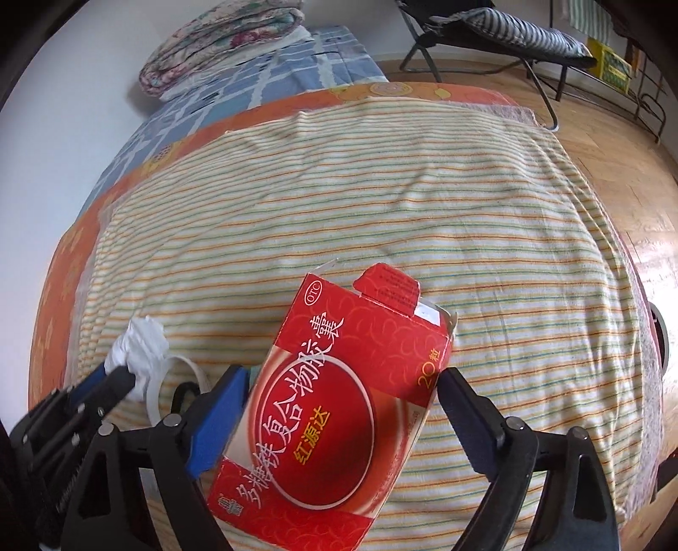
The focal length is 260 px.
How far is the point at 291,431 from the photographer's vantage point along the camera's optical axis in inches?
3.52

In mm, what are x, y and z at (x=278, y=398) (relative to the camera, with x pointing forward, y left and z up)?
(94, 24, -40)

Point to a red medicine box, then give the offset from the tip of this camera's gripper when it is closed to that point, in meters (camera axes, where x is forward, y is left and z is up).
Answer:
(351, 407), offset (-0.036, -0.003, -0.006)

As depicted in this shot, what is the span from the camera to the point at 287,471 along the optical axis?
8.4cm

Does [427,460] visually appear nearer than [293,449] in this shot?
No

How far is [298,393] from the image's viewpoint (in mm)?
95

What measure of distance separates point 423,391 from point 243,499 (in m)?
0.089

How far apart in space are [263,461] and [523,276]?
176 mm

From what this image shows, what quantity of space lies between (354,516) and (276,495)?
33mm

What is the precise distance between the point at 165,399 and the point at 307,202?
181 mm

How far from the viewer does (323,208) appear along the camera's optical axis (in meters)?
0.183

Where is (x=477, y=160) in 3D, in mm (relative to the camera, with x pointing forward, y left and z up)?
(181, -118, 116)

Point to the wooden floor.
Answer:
[614,140]

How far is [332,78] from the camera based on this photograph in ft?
1.193

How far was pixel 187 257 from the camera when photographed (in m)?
0.190

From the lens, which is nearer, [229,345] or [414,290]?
[414,290]

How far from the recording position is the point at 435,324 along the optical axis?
10.7 centimetres

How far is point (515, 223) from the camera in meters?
0.153

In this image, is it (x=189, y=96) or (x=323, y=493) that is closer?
(x=323, y=493)
